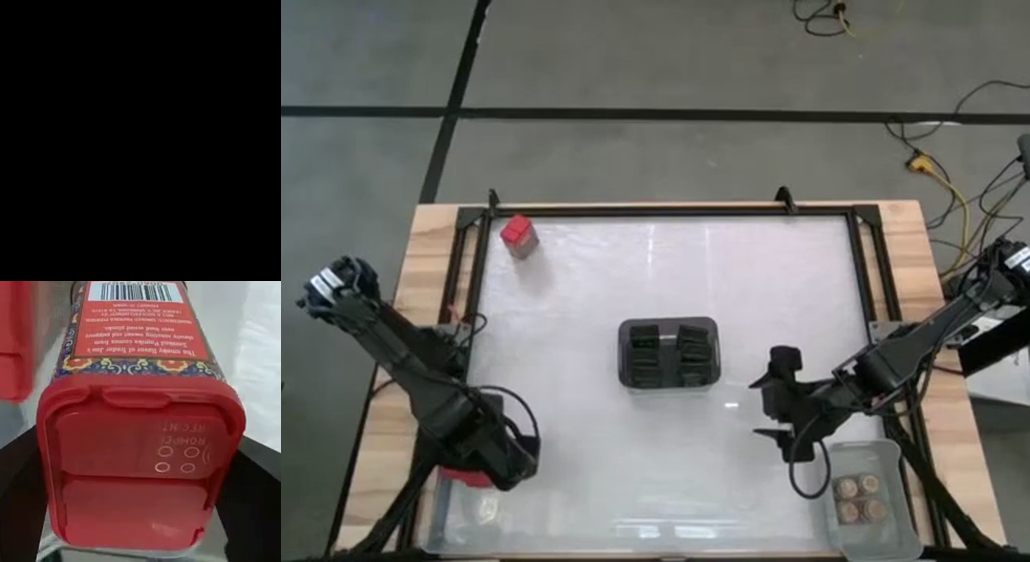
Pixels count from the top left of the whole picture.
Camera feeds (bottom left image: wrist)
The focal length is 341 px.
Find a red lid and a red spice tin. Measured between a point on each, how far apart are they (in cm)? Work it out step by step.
Red lid: at (65, 448), depth ≈ 7.6 cm
Red spice tin: at (132, 436), depth ≈ 7.3 cm
Gap in the image plane ≈ 1.5 cm
Depth gap = 7.6 − 7.3 = 0.3 cm
Straight-line distance = √(gap in the image plane² + depth gap²) = √(1.5² + 0.3²) = 1.5 cm
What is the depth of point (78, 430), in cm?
7.3
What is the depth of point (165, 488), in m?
0.08
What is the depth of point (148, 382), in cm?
7.0
